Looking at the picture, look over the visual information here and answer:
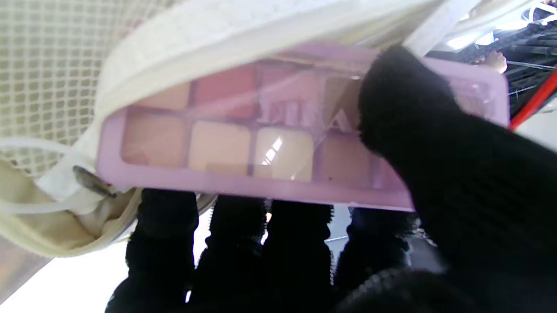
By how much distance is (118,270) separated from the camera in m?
0.413

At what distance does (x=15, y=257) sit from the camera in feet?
1.012

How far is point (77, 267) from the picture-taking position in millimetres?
364

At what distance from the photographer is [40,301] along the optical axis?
1.026ft

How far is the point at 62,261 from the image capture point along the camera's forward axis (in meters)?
0.351

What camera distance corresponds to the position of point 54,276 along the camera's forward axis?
33.7cm

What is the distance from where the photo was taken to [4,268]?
0.294 m

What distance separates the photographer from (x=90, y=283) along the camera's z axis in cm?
37.0
